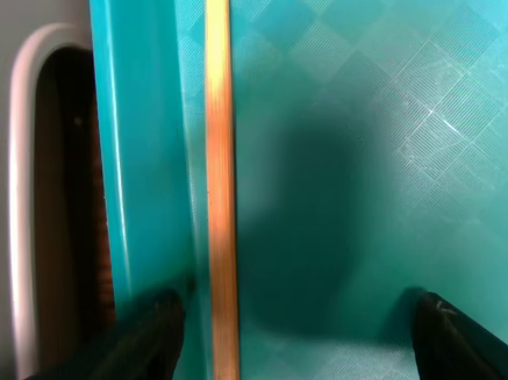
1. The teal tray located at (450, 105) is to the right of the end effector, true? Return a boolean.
True
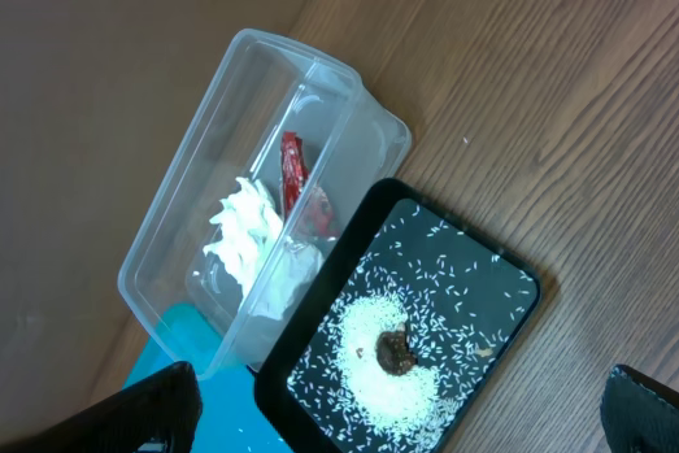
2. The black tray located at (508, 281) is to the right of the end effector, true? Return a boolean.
True
